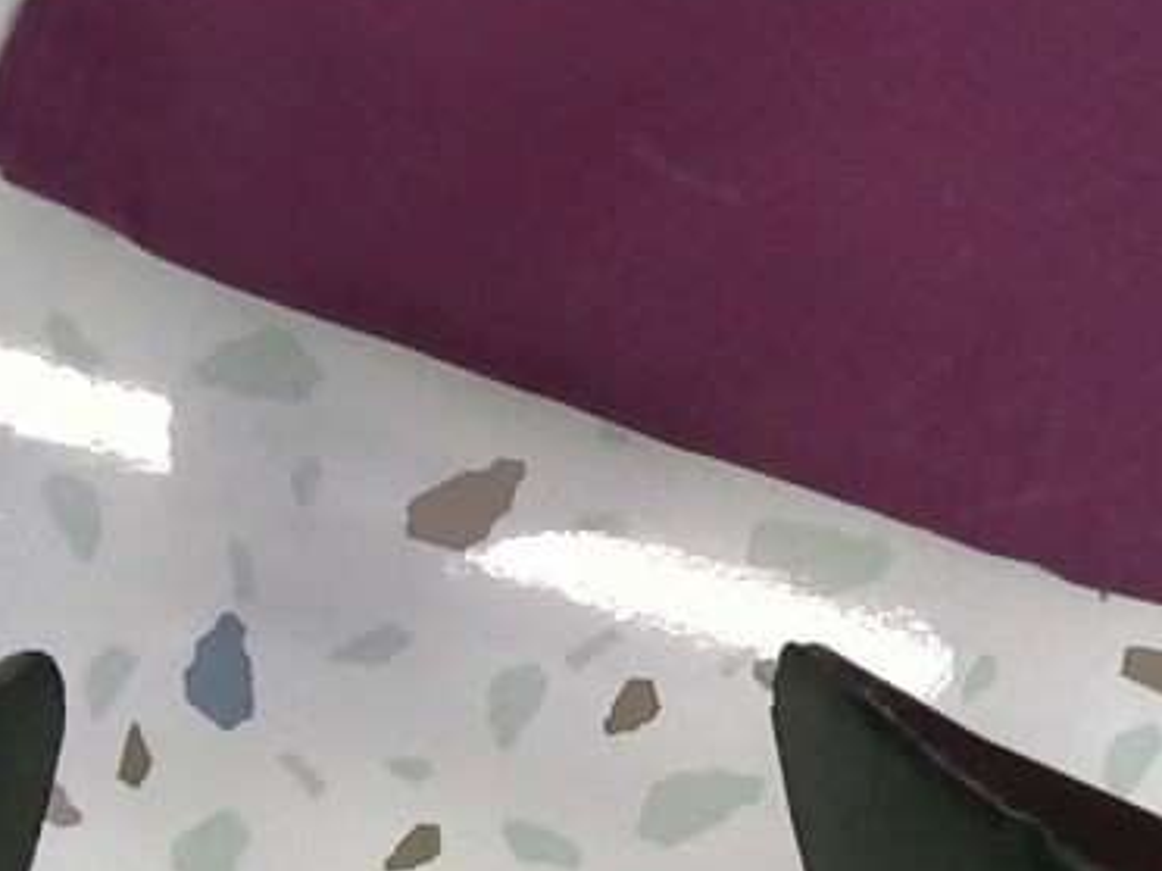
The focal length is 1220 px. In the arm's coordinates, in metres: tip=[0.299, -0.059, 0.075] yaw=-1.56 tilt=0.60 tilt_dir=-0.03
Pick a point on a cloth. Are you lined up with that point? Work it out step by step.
Cloth: pixel (926, 113)
Where the gripper would land if it went straight down: (424, 518)
Offset right in the image ≈ 0.081 m
Offset up in the image ≈ 0.068 m
Image right, in the arm's axes = (cos(yaw), sin(yaw)) = (cos(-1.56), sin(-1.56)) = (0.011, -1.000)
Image up, in the arm's axes = (-sin(yaw), cos(yaw)) = (1.000, 0.011)
Move = offset right · image right + offset up · image up = 0.081 · (0.011, -1.000) + 0.068 · (1.000, 0.011) = (0.069, -0.080) m
Target = tip + move = (0.299, -0.059) + (0.069, -0.080) = (0.368, -0.139) m
Length of the move = √(0.069² + (-0.080)²) = 0.106 m
Lined up (within 0.02 m)? 0.106 ≥ 0.02, so no
